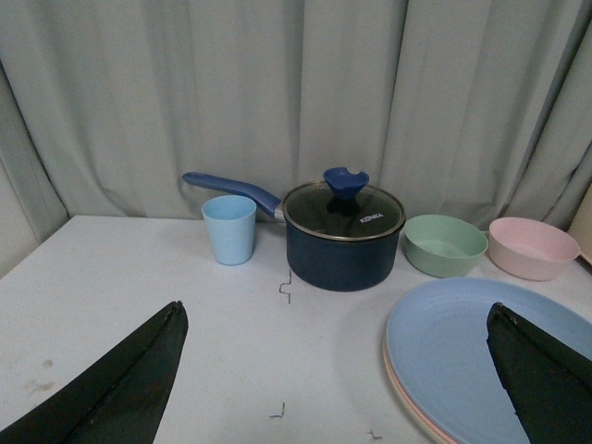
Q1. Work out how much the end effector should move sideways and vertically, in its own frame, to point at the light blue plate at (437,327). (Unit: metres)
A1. 0.157 m to the right / 0.247 m down

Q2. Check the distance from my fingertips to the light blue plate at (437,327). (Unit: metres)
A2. 0.376 m

